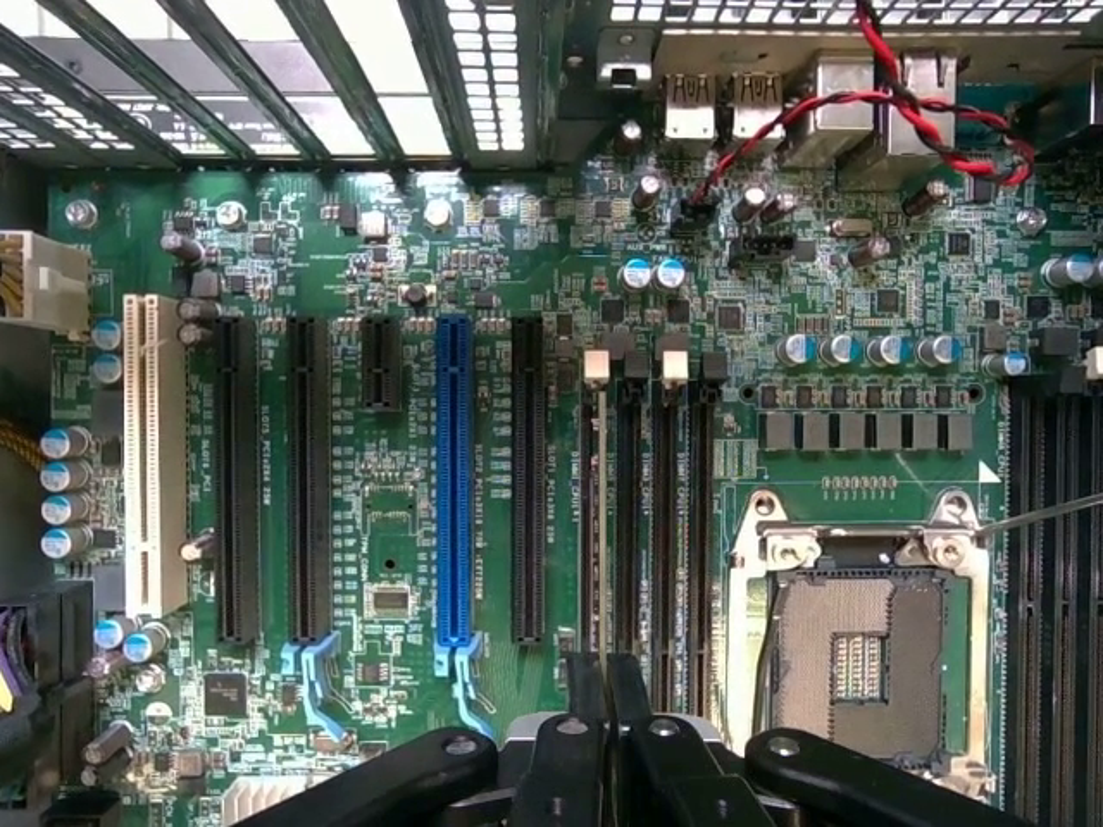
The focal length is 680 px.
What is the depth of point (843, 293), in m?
0.195
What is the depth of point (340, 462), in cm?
19.4
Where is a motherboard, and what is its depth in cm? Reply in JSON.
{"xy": [400, 443], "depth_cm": 19.4}
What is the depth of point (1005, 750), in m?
0.198
